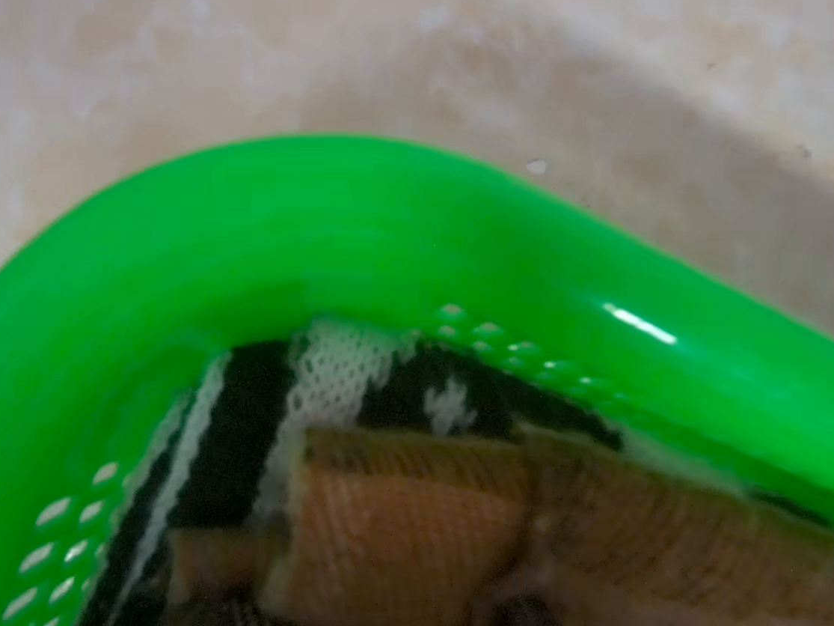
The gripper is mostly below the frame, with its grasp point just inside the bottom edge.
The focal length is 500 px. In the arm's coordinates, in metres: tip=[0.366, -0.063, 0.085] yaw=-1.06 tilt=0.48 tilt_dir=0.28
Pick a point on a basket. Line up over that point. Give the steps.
Basket: pixel (328, 222)
Going straight down, the gripper lands at: (327, 503)
Error right in the image ≈ -0.005 m
Error up in the image ≈ 0.066 m
Image right, in the arm's axes = (cos(yaw), sin(yaw)) = (cos(-1.06), sin(-1.06)) = (0.489, -0.872)
Image up, in the arm's axes = (-sin(yaw), cos(yaw)) = (0.872, 0.489)
Move = error right · image right + error up · image up = -0.005 · (0.489, -0.872) + 0.066 · (0.872, 0.489) = (0.055, 0.037) m
Target = tip + move = (0.366, -0.063) + (0.055, 0.037) = (0.421, -0.026) m
Length of the move = √(0.055² + 0.037²) = 0.066 m
Already lined up (within 0.02 m)? 0.066 ≥ 0.02, so no
